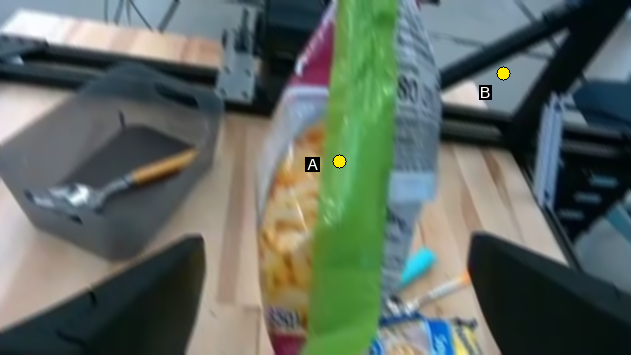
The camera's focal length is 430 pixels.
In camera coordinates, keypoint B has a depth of two hundred fifty-five centimetres.
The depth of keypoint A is nine centimetres.
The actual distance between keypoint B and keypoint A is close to two hundred seventy-six centimetres.
